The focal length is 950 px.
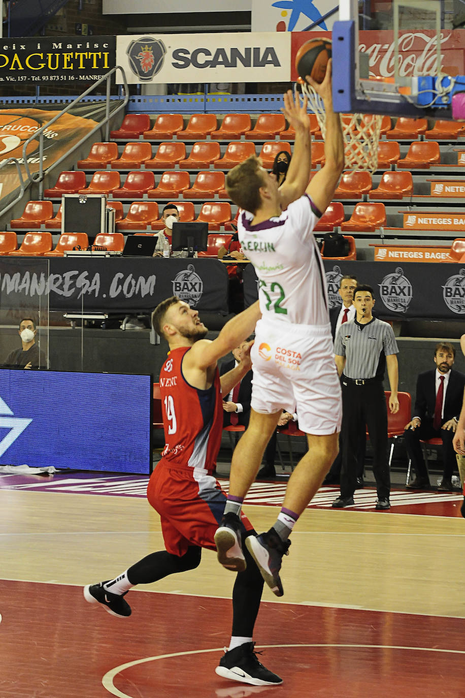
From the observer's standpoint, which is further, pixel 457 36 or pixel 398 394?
pixel 398 394

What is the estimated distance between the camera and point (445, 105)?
4672mm

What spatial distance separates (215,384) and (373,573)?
8.44ft

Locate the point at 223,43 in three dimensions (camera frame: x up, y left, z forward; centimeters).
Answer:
(551, 16, 1716)

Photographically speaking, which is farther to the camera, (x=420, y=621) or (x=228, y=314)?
(x=228, y=314)

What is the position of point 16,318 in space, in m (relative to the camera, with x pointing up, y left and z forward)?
(0.36, 2.52, 11.09)

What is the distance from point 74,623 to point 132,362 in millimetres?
6529

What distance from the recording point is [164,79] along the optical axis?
17375mm

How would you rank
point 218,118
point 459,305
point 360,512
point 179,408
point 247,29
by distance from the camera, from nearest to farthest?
point 179,408 → point 360,512 → point 459,305 → point 218,118 → point 247,29

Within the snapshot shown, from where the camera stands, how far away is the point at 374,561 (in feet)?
23.5

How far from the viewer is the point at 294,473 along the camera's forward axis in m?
4.60

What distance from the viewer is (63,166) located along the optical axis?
1738cm

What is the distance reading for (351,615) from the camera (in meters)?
5.74

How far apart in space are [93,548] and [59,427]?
11.3ft

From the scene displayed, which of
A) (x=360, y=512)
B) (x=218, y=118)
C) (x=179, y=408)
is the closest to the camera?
(x=179, y=408)

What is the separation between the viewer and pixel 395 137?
638 inches

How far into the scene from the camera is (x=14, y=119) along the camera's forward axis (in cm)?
1958

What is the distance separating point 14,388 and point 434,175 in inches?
315

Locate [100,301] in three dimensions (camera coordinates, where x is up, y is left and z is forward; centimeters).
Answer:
(59, 162, 1173)

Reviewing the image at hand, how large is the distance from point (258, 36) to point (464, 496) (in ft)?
41.5

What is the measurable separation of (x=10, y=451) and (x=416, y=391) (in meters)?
4.67

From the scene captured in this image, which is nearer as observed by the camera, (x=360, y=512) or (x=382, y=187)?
(x=360, y=512)

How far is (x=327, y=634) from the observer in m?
5.38
